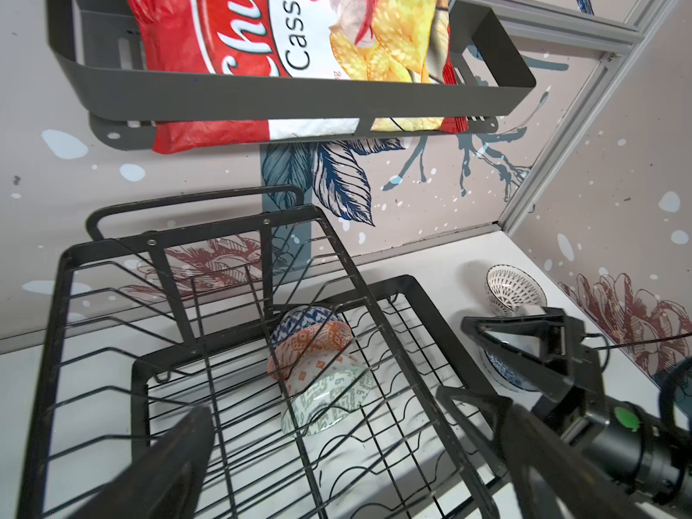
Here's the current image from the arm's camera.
In the gripper's forward direction, the gap from the tips to the dish rack at (268, 483) measures 13.5 cm.
The lateral shift required before the jaws line up with the dish rack at (268, 483) is 10.0 cm left.
